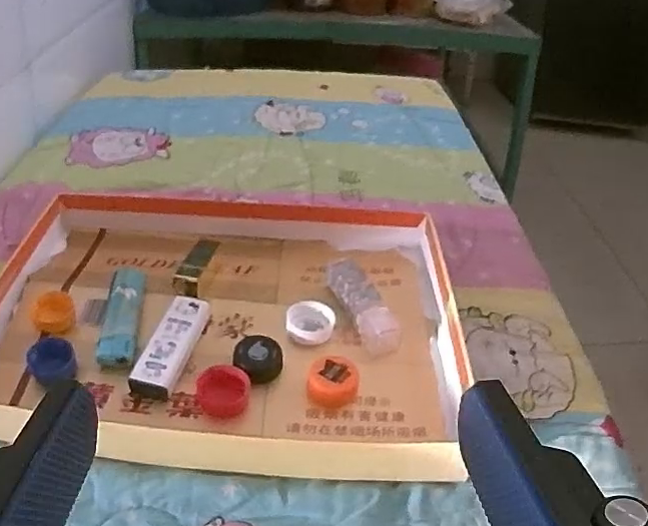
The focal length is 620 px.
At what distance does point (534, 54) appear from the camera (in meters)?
1.139

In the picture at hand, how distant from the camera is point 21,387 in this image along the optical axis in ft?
1.101

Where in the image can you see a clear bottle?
[362,302]

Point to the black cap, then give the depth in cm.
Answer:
[259,357], 36.0 cm

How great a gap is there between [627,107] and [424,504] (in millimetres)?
2282

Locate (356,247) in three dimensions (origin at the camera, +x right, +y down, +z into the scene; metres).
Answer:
(0.025, -0.012, 0.483)

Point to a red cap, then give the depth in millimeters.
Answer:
[221,392], 347 millimeters

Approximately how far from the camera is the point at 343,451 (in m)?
0.292

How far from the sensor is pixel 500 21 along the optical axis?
4.005ft

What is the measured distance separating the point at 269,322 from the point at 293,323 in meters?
0.016

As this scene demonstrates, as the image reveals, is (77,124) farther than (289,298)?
Yes

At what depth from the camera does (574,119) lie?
2.172 m

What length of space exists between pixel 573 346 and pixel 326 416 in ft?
0.613

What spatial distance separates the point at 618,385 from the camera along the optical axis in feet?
3.614

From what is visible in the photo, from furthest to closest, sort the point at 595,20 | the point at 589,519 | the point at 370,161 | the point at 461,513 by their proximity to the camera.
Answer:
the point at 595,20, the point at 370,161, the point at 461,513, the point at 589,519

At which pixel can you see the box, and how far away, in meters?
[294,457], 0.295 meters

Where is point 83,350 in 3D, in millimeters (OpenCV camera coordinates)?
(-150, 56, 367)

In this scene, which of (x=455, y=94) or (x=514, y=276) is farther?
(x=455, y=94)

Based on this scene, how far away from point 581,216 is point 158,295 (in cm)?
149.0

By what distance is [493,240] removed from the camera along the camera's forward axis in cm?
51.2

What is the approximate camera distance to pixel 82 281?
1.361 ft
